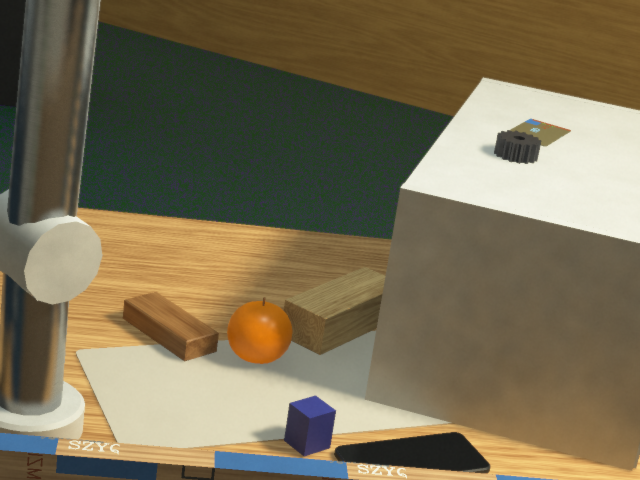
Question: Say the depth of the card seen at <542, 131>. Answer in meters. Use a full sentence.
Answer: The distance from the camera to the card seen at <542, 131> is 1.65 m.

Question: Tell me how far it is between the gear seen at <517, 147> and the block seen at <336, 310>. Answer in meters. Use a full sentence.
Answer: Taking depth into account, the gear seen at <517, 147> and the block seen at <336, 310> are 0.28 m apart.

Question: Estimate the camera's range to the gear seen at <517, 147>. Answer in meters. Use a full sentence.
Answer: The distance between the lens and the gear seen at <517, 147> is 1.53 m.

Question: For the log: distance between point <546, 395> and the card seen at <542, 131>, in meters? Use a full sentence.
Answer: In the real scene, point <546, 395> and the card seen at <542, 131> are separated by 0.36 m, point to point.

Question: does point <2, 244> sit closer to the lens than the block seen at <336, 310> does
Return a boolean.
Answer: true

Question: How far off is point <633, 287> from whoever took this picture, in meters? Use a full sentence.
Answer: Seen from the camera, point <633, 287> lies at a depth of 1.38 m.

Question: Looking at this photo, is point <76, 331> or point <10, 214> farther from where the picture was taken? Use a full sentence.
Answer: In terms of distance to the camera, between point <76, 331> and point <10, 214> the larger belongs to point <76, 331>.

